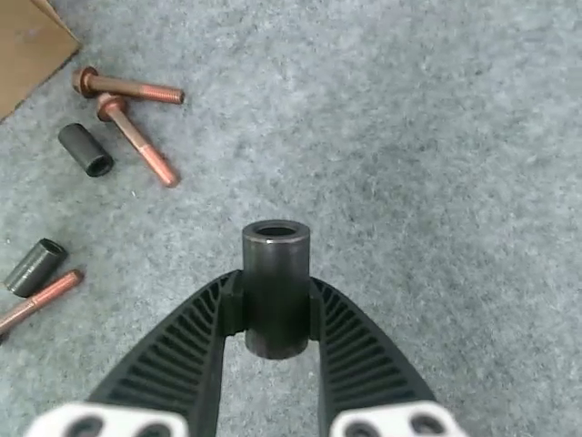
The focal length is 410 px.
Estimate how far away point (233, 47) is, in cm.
27.1
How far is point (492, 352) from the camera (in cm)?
21.0
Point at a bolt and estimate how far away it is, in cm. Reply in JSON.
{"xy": [112, 105], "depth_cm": 26.3}
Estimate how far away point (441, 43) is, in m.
0.25
